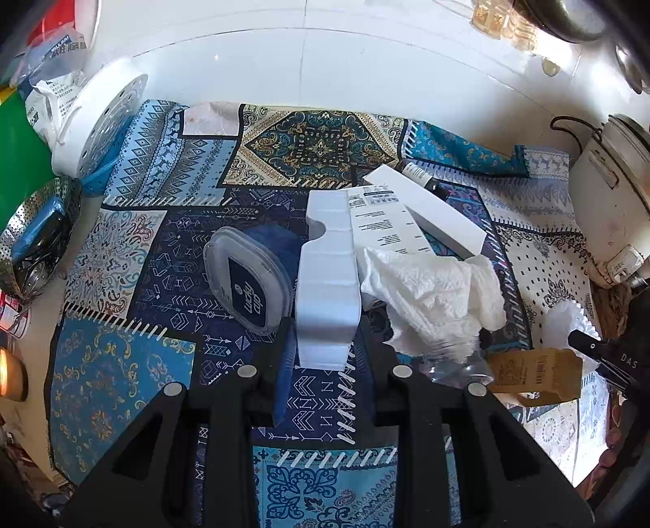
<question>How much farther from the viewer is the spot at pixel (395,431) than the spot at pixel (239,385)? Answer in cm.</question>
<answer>It's 9 cm deeper.</answer>
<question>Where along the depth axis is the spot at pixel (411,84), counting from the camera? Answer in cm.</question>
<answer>Roughly 27 cm from the viewpoint.</answer>
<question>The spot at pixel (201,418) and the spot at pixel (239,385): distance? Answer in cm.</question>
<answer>About 2 cm, straight-line.</answer>
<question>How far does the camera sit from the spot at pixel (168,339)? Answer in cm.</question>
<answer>Its depth is about 17 cm.</answer>
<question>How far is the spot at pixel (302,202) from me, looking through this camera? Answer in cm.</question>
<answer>26 cm.</answer>
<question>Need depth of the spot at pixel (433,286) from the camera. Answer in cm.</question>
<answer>About 16 cm.</answer>
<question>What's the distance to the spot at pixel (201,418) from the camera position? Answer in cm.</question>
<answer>The camera is 6 cm from the spot at pixel (201,418).</answer>
